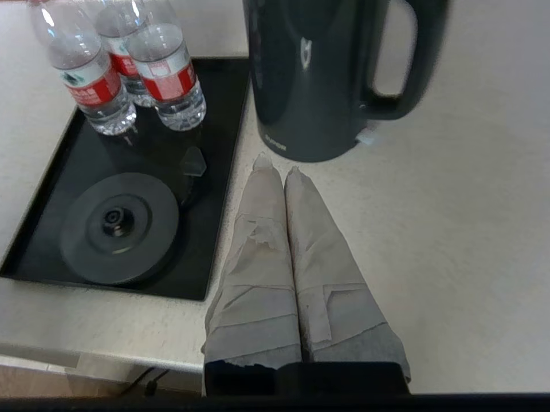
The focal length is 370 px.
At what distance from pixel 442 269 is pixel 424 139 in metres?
0.164

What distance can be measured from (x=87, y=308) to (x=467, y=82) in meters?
0.537

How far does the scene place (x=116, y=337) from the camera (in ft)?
1.180

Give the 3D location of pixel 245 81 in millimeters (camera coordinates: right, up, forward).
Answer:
(-42, 174, 513)

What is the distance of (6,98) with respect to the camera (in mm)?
543

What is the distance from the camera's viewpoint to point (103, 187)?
425mm

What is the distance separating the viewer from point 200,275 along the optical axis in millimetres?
379

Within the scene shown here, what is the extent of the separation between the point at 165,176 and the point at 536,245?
1.331ft

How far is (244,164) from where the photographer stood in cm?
44.9

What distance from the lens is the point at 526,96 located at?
474mm

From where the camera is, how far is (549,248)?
0.376m

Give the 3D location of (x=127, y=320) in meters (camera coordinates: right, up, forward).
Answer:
(-0.152, -0.117, 0.366)

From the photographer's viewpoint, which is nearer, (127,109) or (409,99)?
(409,99)

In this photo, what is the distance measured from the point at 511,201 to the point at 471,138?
0.292 feet

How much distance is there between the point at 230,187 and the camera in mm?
433

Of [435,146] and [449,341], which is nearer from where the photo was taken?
[449,341]

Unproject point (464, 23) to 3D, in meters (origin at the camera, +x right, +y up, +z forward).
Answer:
(0.276, 0.268, 0.552)

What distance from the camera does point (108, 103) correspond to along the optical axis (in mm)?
443

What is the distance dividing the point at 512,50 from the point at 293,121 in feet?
1.145

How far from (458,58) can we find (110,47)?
0.454 metres
